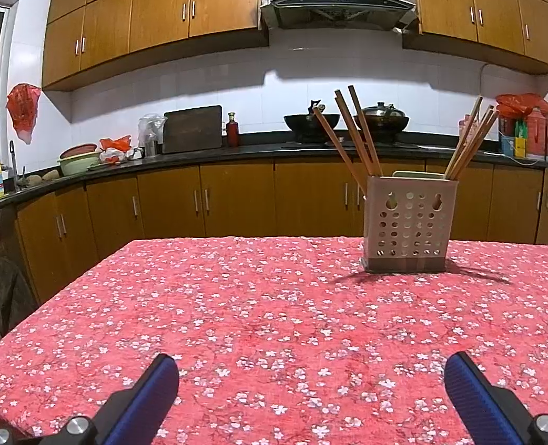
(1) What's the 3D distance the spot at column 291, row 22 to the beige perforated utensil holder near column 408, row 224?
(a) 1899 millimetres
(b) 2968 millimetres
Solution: (a) 1899 millimetres
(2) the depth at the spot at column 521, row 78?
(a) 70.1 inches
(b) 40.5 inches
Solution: (a) 70.1 inches
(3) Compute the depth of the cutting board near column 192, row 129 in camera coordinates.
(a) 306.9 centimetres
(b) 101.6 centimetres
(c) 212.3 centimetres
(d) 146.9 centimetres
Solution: (c) 212.3 centimetres
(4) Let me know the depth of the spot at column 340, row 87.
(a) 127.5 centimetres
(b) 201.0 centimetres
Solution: (b) 201.0 centimetres
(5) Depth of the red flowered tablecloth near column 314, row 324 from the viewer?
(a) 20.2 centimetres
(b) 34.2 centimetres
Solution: (b) 34.2 centimetres
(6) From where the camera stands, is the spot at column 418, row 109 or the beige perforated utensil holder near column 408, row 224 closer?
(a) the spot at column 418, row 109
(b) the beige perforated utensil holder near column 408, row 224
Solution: (b) the beige perforated utensil holder near column 408, row 224
